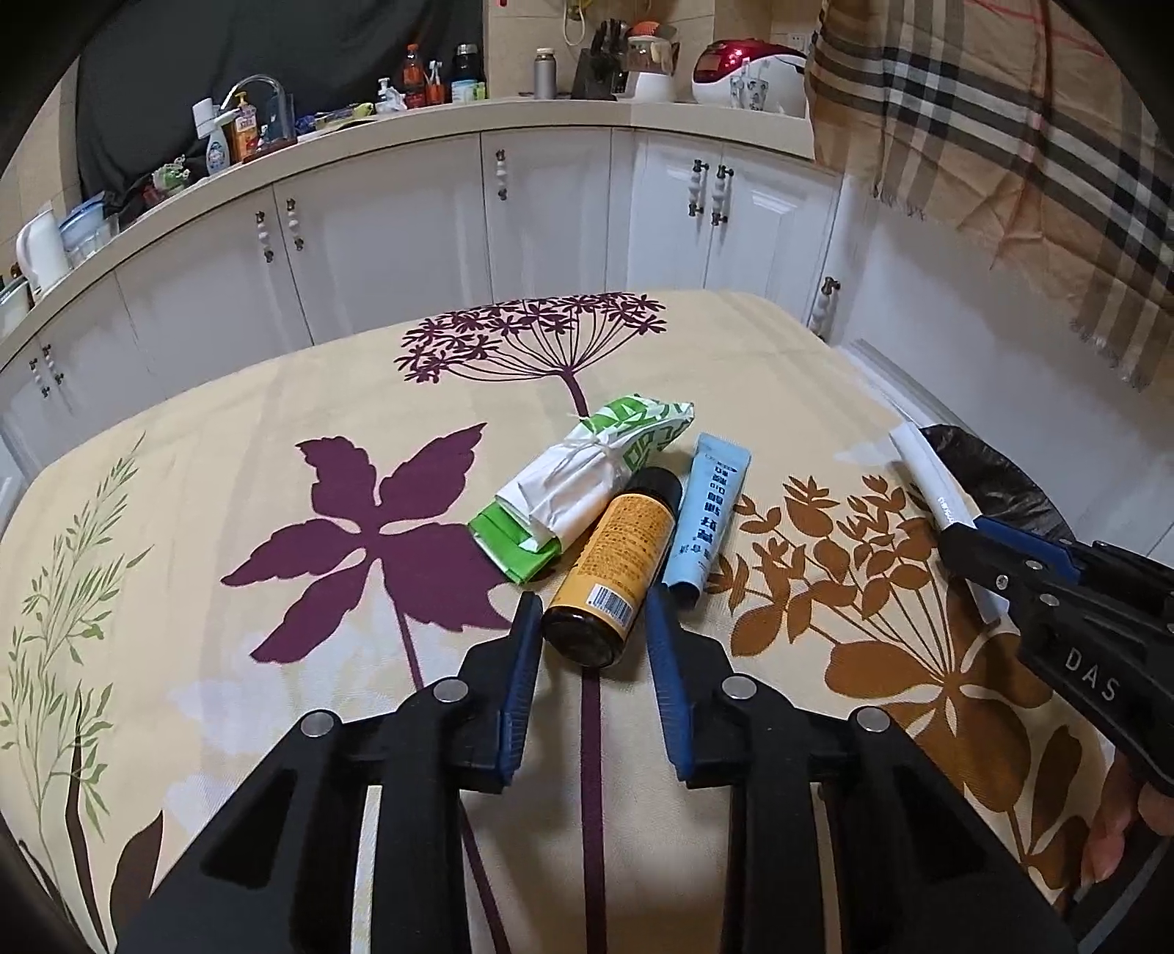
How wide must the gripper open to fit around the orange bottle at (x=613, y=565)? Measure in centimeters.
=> 2.2
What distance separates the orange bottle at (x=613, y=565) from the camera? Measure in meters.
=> 0.122
